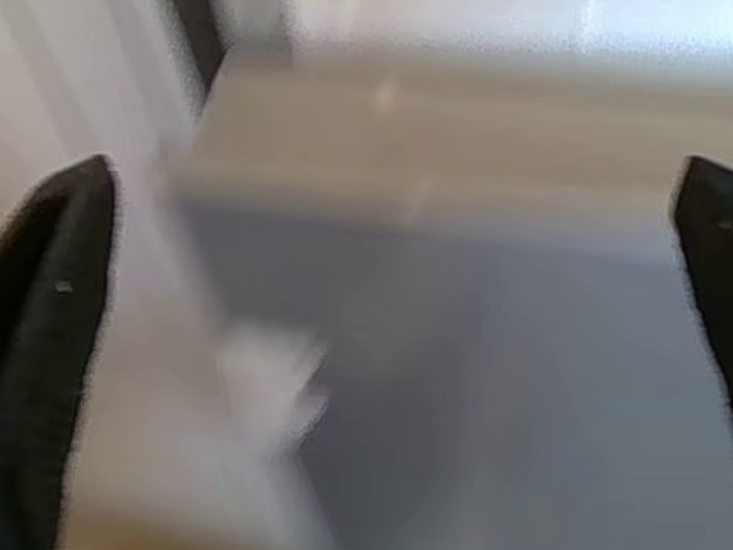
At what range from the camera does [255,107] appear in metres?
0.332

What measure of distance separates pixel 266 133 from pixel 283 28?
0.039 metres

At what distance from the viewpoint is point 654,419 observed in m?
0.352

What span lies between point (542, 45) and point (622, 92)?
0.030m

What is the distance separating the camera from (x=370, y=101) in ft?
1.072

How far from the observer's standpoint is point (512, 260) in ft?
0.984

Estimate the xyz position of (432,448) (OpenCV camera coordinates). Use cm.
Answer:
(2.6, 7.0, 41.3)

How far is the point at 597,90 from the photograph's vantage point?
317 mm

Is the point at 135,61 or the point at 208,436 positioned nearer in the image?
the point at 135,61

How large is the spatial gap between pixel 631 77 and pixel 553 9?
0.109ft

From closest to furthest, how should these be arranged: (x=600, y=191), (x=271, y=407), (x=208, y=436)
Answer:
(x=600, y=191) → (x=271, y=407) → (x=208, y=436)

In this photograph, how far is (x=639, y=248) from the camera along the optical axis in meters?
0.287

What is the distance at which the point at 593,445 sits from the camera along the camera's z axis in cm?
37.6

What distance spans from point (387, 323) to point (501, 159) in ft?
0.237

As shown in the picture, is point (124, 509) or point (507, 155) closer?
point (507, 155)

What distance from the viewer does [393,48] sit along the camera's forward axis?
32.7cm

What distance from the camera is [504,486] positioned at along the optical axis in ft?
1.385

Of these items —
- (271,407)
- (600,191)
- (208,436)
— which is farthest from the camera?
(208,436)

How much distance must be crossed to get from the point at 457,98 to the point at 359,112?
0.032 metres

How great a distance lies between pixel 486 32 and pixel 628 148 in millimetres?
58

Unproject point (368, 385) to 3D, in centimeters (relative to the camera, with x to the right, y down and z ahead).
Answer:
(0.0, 4.2, 38.3)

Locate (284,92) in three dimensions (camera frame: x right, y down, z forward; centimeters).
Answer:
(-2.9, -6.3, 33.4)
